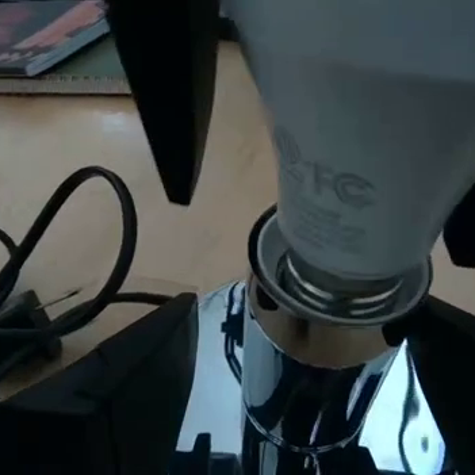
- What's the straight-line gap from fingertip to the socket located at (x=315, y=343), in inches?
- 0.8 in
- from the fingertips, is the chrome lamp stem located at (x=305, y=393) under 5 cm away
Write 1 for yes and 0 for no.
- 1
